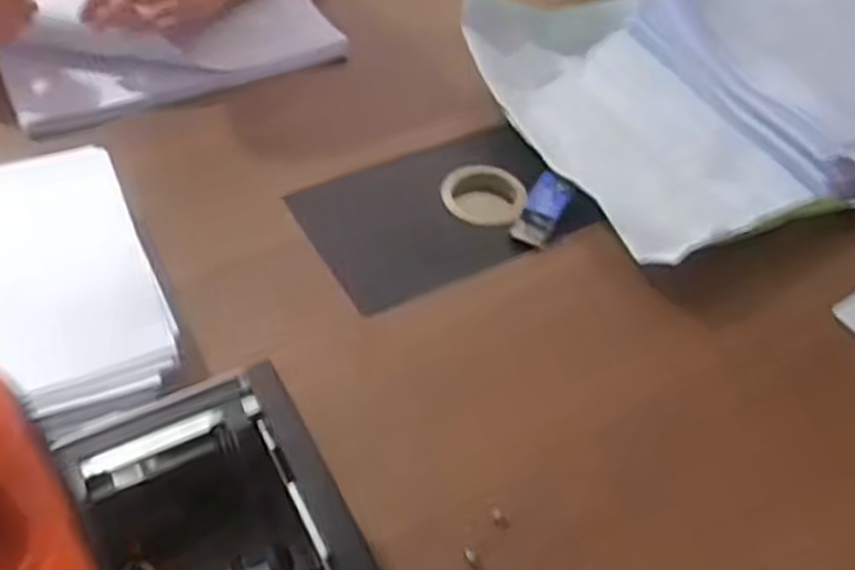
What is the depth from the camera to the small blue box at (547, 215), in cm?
75.4
